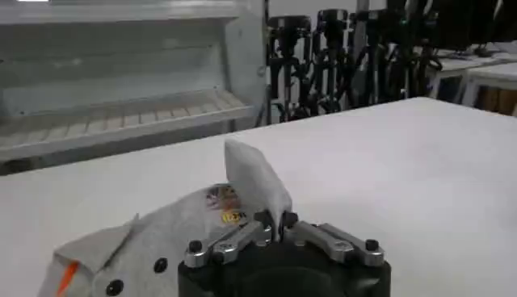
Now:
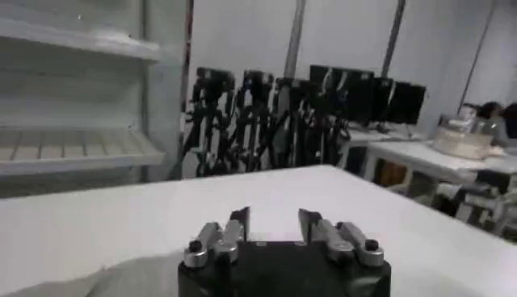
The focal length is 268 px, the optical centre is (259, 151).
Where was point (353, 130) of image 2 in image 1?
[444, 59]
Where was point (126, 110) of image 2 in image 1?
[210, 71]
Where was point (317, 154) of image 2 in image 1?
[402, 90]
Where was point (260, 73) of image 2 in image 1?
[334, 10]
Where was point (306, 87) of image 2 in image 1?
[386, 17]
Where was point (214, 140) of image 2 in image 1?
[294, 88]
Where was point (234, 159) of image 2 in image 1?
[314, 105]
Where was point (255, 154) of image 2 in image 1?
[335, 99]
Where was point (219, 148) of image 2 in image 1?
[300, 96]
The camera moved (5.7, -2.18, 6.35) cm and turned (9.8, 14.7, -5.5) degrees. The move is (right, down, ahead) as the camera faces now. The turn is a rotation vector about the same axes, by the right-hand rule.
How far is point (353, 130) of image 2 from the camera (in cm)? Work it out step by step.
Same point in image 1: (444, 59)
Lens distortion: small
Corrected for the turn = (444, 59) rotated by (-9.8, -14.7, 5.5) degrees = (356, 128)
Shift in x = 356 - 353 = 3 px, too small to triangulate
Estimated depth ≈ 203.9 cm
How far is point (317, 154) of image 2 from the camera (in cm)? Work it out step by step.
Same point in image 1: (402, 90)
Lens distortion: small
Corrected for the turn = (402, 90) rotated by (-9.8, -14.7, 5.5) degrees = (323, 150)
Shift in x = 323 - 317 = 6 px, too small to triangulate
Estimated depth ≈ 151.6 cm
